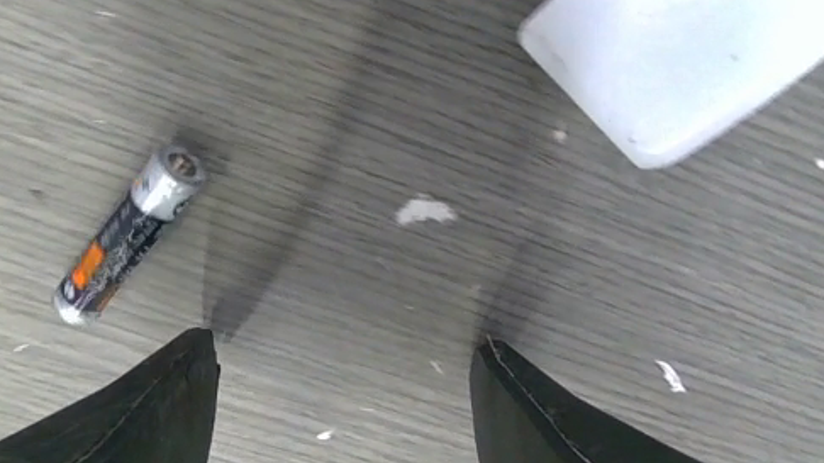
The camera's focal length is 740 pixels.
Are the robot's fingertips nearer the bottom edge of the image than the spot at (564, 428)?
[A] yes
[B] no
B
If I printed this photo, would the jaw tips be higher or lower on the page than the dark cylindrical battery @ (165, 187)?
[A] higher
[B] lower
B
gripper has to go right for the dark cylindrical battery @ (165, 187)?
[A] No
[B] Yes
A
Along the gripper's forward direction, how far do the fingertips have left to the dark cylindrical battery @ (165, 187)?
0.4 inches
